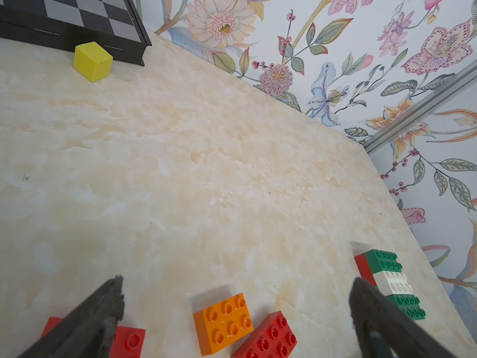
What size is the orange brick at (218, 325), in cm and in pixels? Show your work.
Physical span ≈ 5.0 cm
Opposite edges: (198, 335), (249, 313)
Span in pixels = sqrt((249 - 198)^2 + (335 - 313)^2) = 56 px
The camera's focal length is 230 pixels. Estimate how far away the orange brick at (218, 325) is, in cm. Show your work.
Distance from the camera = focal length * physical span / span in pixels = 230 * 5.0 / 56 = 20.5 cm
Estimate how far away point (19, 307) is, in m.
0.159
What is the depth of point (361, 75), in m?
0.627
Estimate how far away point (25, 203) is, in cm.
19.2
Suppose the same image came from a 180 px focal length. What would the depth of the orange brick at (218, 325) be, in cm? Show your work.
Distance from the camera = focal length * physical span / span in pixels = 180 * 5.0 / 56 = 16.1 cm
